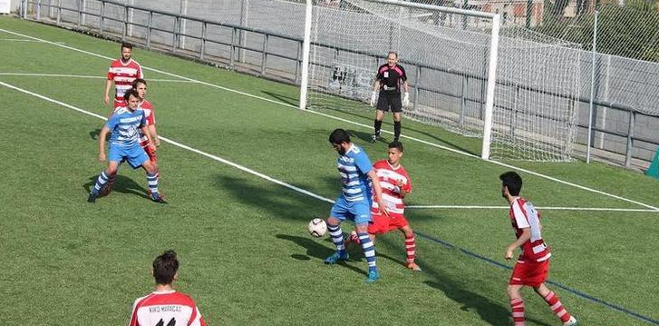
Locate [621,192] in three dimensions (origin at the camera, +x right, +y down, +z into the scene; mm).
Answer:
(5804, 577, 21633)

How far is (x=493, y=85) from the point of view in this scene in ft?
74.9

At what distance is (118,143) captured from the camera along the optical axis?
52.6 ft

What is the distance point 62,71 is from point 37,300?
64.0 ft

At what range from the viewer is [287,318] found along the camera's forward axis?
11.7 metres

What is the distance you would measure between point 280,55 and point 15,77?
824 centimetres

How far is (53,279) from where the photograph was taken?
12.5 metres

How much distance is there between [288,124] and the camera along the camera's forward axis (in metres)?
25.2

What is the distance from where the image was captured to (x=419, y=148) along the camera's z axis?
79.0ft

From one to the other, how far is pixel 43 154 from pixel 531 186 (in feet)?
30.1

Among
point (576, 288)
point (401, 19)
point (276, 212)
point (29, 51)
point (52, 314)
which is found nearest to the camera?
point (52, 314)

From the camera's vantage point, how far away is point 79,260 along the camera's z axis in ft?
43.7

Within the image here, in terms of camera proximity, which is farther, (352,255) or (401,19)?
(401,19)

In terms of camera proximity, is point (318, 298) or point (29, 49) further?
point (29, 49)

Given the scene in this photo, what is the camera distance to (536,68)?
1038 inches

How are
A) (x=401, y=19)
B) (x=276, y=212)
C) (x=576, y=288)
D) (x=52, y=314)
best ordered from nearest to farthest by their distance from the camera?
1. (x=52, y=314)
2. (x=576, y=288)
3. (x=276, y=212)
4. (x=401, y=19)

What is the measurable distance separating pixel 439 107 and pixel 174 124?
326 inches

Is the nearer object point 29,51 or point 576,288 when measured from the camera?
point 576,288

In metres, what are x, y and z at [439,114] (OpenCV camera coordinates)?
(2.92, -1.28, 28.95)

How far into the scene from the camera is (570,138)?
1003 inches

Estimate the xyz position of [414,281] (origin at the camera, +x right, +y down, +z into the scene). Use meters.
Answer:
(1.07, 1.47, 13.62)

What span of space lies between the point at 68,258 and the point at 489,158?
481 inches

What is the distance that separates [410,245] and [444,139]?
11955mm
